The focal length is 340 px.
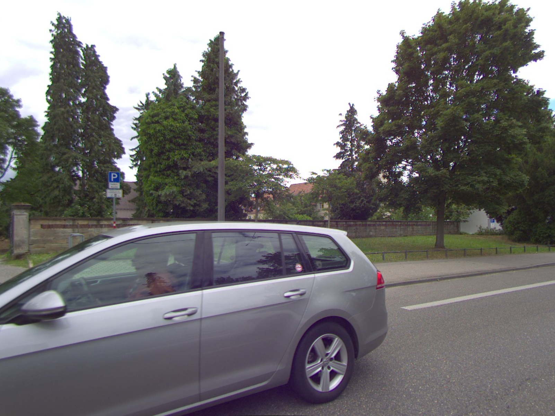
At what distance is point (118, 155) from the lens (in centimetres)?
3411

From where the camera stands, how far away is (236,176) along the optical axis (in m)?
15.9

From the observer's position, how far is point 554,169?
21946 mm

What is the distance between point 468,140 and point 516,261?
5107 millimetres

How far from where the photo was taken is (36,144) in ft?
115

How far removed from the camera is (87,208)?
32301mm

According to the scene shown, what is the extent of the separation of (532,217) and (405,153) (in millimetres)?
12593

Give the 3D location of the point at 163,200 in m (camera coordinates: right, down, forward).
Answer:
(-5.47, -0.36, 16.32)

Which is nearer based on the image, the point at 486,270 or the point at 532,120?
the point at 486,270

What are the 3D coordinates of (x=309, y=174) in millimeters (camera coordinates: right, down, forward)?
(1787, -1834, 19250)

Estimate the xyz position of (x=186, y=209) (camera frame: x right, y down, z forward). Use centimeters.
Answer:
(-479, 6, 1790)

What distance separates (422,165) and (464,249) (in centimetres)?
549

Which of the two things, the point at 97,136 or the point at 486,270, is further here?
the point at 97,136

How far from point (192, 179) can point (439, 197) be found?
12.9m

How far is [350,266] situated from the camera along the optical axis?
3.23m

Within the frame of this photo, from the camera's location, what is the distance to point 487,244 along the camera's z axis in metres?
20.0

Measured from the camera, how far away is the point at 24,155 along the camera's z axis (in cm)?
3677

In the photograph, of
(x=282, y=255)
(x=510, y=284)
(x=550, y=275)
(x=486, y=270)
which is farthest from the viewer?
(x=486, y=270)

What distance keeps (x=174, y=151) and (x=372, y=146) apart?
10.3 m

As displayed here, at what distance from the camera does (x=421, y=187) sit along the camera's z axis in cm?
1559

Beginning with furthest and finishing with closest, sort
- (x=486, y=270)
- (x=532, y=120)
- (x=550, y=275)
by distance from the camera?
(x=532, y=120)
(x=486, y=270)
(x=550, y=275)

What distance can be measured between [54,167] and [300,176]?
2573 centimetres

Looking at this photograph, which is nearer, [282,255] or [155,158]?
[282,255]
